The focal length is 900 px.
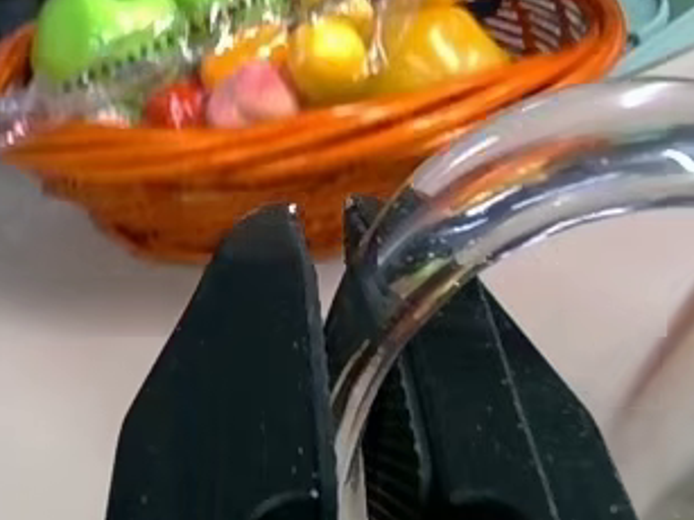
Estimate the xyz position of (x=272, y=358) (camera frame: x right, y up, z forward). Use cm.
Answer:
(-0.6, -0.7, 6.8)

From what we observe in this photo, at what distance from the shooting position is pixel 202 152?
0.264 meters

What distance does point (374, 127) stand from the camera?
27.2cm

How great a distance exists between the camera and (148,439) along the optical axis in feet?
0.211

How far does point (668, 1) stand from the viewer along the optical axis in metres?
0.495

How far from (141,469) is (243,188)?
0.220 meters

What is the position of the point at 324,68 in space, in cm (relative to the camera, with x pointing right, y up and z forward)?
(-0.7, 6.1, 28.5)

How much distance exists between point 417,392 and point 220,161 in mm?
202

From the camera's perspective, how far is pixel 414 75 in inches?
11.87

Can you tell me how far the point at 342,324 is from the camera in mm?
78

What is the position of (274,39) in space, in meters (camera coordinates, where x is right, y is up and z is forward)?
(-0.024, 0.073, 0.292)

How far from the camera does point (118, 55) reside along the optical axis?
1.159 feet

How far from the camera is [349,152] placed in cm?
26.9

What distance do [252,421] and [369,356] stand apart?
14 millimetres

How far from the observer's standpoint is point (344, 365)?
77mm
